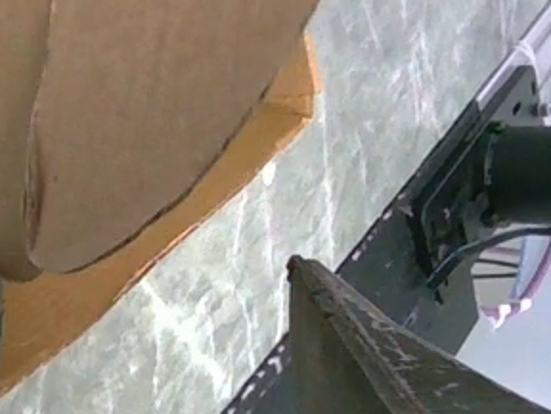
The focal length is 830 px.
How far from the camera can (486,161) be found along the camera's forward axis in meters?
0.530

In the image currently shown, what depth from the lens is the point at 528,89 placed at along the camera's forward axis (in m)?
0.612

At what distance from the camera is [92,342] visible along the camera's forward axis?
295 mm

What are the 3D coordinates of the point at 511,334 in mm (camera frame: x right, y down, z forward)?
(167, 91, 621)

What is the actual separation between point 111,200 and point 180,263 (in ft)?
0.601

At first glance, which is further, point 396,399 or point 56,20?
point 56,20

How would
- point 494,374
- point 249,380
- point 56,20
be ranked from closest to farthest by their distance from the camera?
1. point 56,20
2. point 249,380
3. point 494,374

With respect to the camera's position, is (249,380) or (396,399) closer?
(396,399)

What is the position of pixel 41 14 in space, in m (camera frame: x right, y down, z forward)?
(-0.039, -0.032, 0.132)

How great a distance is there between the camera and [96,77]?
5.51 inches

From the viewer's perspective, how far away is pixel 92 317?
9.19 inches

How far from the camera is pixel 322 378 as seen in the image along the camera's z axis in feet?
0.376

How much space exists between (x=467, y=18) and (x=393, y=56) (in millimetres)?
105

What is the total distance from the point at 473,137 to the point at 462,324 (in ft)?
0.393

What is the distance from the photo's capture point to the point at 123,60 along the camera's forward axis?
0.466ft

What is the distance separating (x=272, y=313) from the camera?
384 millimetres

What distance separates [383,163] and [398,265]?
0.194 ft

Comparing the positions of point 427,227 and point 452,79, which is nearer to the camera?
point 427,227

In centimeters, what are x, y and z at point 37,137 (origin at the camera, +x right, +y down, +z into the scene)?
(-4.1, -1.2, 13.8)

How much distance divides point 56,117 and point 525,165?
0.423 meters

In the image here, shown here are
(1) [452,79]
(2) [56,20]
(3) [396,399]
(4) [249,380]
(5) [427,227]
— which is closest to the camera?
(3) [396,399]

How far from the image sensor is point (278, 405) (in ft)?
1.278
